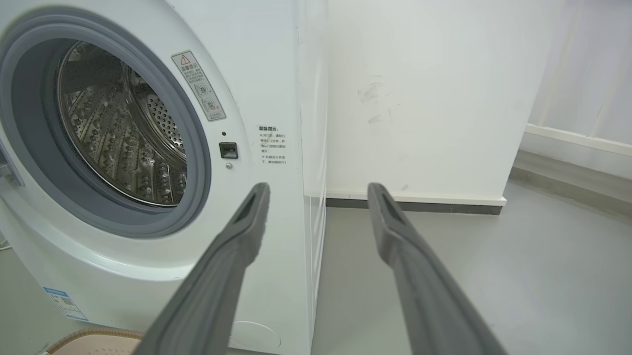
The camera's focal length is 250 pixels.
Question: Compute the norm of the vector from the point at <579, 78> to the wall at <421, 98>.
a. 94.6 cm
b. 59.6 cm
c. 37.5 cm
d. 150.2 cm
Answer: a.

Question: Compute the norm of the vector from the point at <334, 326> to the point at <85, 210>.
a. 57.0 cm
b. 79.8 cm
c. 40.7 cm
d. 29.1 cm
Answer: a.

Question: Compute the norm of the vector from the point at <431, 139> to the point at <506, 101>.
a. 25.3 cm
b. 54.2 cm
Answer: a.

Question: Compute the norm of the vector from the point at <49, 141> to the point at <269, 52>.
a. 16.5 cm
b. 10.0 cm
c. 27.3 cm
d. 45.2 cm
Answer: d.

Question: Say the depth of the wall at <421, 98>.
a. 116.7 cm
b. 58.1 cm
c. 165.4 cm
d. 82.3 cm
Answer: d.

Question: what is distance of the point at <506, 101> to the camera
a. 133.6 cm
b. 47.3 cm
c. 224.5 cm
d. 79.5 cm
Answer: d.

